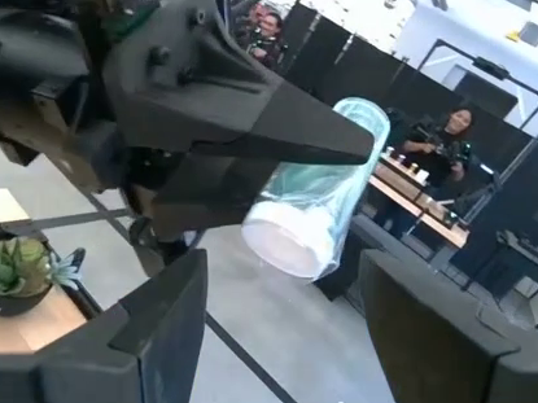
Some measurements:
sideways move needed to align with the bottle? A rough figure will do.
15 millimetres to the right.

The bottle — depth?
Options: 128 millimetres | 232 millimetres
128 millimetres

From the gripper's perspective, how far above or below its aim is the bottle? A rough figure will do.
13 millimetres up.

